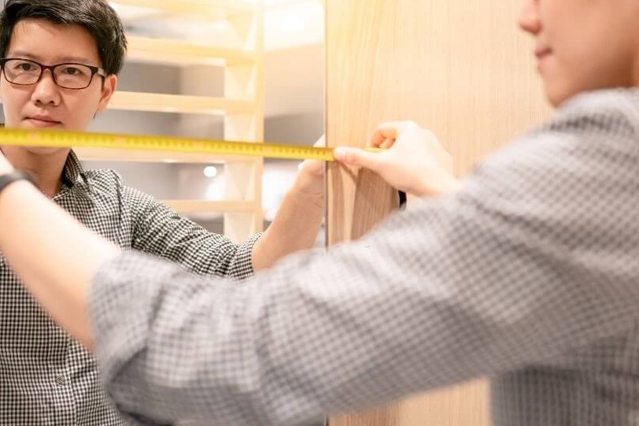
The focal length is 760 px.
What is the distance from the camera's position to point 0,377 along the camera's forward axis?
1.10 metres

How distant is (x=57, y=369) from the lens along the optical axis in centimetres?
116

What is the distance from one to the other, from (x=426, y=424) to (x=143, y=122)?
2.41 feet

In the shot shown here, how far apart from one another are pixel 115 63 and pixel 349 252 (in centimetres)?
71

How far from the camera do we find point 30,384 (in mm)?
1129

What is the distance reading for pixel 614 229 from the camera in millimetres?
611

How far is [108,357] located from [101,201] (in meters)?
0.65

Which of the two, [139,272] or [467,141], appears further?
[467,141]

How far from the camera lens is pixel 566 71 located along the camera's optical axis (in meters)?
0.74

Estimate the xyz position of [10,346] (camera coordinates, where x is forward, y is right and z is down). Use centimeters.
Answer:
(112, -46, 20)

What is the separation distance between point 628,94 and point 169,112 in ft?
2.63

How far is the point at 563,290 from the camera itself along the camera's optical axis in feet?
2.00

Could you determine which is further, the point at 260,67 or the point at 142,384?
the point at 260,67

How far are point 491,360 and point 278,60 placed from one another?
3.01 ft

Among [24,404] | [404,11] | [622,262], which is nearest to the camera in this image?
[622,262]

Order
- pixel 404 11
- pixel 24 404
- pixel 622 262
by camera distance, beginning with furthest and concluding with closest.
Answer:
1. pixel 404 11
2. pixel 24 404
3. pixel 622 262

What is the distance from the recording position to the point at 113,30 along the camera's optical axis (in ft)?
3.95

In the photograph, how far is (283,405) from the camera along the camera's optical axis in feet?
2.06

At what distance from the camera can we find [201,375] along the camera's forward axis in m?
0.63

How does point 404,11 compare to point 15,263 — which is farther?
point 404,11

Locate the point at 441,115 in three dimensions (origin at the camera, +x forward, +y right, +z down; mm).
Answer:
(1348, 217, -173)

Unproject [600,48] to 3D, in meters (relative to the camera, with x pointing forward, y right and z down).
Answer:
(0.72, 0.26, -0.15)

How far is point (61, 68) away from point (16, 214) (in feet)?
1.69
